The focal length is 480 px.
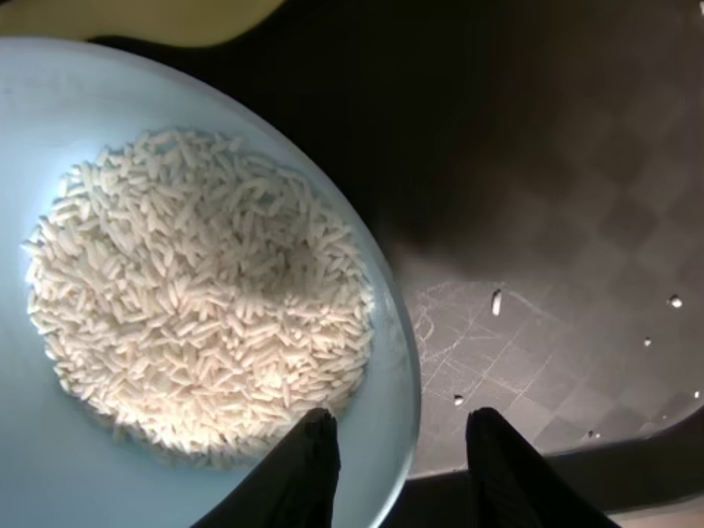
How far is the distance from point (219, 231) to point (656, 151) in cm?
10.7

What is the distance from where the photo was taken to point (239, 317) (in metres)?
0.12

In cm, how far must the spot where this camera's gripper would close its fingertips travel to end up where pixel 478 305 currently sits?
4.6

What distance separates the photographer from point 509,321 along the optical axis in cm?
12.6

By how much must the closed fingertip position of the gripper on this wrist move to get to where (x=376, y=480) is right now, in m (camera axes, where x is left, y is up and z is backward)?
(0.003, -0.013, -0.008)

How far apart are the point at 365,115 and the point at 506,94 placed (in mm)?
33

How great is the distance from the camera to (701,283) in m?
0.12

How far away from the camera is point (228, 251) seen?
0.12m

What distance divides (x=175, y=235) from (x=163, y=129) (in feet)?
0.08

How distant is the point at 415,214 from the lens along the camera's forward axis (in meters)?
0.12

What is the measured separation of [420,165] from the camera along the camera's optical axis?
115 mm

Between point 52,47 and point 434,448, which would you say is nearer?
point 52,47

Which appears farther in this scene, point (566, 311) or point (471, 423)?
point (566, 311)

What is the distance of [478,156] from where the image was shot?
0.370 feet

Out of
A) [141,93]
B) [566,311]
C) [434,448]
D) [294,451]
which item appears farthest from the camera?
[434,448]

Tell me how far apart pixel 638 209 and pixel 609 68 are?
3.4 cm

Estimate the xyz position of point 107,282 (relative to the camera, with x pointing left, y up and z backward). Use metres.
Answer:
(0.062, -0.005, -0.126)

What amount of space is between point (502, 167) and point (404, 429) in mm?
65

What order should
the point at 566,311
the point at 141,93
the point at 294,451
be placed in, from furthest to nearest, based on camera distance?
the point at 566,311, the point at 141,93, the point at 294,451

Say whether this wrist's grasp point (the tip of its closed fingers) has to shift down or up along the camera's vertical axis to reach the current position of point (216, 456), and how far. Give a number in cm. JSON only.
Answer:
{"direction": "down", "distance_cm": 2.0}

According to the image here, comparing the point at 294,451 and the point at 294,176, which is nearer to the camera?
the point at 294,451

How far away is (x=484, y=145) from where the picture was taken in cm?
11.2

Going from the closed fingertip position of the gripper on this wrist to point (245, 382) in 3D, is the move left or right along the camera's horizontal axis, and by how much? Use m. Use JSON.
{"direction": "left", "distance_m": 0.035}

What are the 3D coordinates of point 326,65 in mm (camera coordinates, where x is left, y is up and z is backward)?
(6, 46, -111)

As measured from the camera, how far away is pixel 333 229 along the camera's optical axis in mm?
116

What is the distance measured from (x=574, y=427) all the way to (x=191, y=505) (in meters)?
0.11

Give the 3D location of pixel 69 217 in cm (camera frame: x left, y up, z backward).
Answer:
(7.0, 1.2, -12.6)
